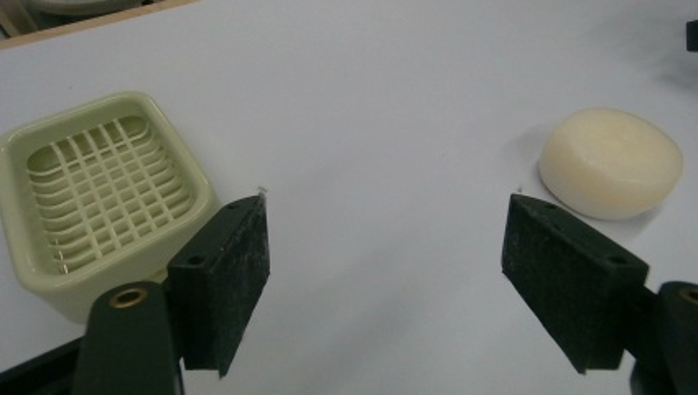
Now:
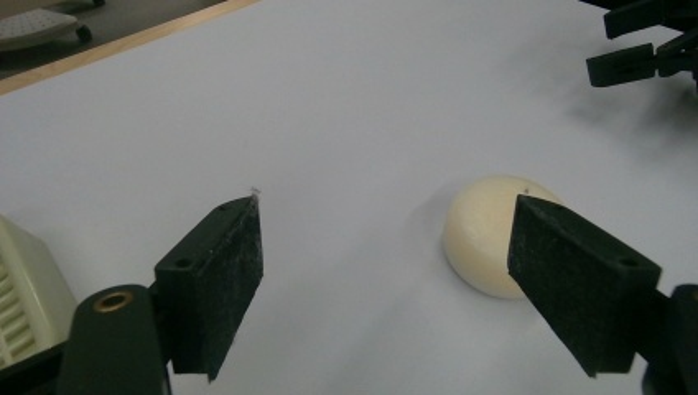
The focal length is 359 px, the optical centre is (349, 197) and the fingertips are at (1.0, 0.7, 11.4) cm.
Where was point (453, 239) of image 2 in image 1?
[556, 158]
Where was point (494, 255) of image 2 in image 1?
[604, 169]
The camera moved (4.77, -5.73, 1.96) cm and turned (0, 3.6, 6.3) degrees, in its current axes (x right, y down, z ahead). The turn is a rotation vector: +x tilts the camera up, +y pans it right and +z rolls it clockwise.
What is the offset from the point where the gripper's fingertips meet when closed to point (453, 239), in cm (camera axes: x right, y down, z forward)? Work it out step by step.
In image 1: (556, 158)
Lens distortion: small
Corrected for the turn = (556, 158) rotated by (0, -3.6, -6.3) degrees = (522, 139)
Parallax in y = 139 - 239 = -100 px
Pixels from centre = 139 - 197 = -58 px
Depth = (focal length * move down - pixels from centre * move ahead) / parallax = (359 * (-5.73) - (-58) * 1.96) / (-100) = (-2057.07 - (-113.68)) / (-100) = -1943.39 / (-100) = 19.4 cm
Right of the camera = (x - centre x) * depth / focal length = (453 - 349) * 19.4 / 359 = 5.6 cm
Down from the camera = (y - centre y) * depth / focal length = (239 - 197) * 19.4 / 359 = 2.3 cm
From the fingertips = (right, down, depth) - fingertips = (5.6, 2.3, 19.4) - (1.0, 0.7, 11.4) = (4.6, 1.6, 8.0) cm
Would closing now pinch that exact spot? no
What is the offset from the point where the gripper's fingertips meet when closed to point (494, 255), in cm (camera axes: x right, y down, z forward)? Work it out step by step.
In image 1: (604, 169)
Lens distortion: small
Corrected for the turn = (604, 169) rotated by (0, -3.6, -6.3) degrees = (567, 145)
Parallax in y = 145 - 255 = -110 px
Pixels from centre = 145 - 197 = -52 px
Depth = (focal length * move down - pixels from centre * move ahead) / parallax = (359 * (-5.73) - (-52) * 1.96) / (-110) = (-2057.07 - (-101.92)) / (-110) = -1955.15 / (-110) = 17.8 cm
Right of the camera = (x - centre x) * depth / focal length = (494 - 349) * 17.8 / 359 = 7.2 cm
Down from the camera = (y - centre y) * depth / focal length = (255 - 197) * 17.8 / 359 = 2.9 cm
From the fingertips = (right, down, depth) - fingertips = (7.2, 2.9, 17.8) - (1.0, 0.7, 11.4) = (6.2, 2.2, 6.4) cm
Would closing now pinch that exact spot? no
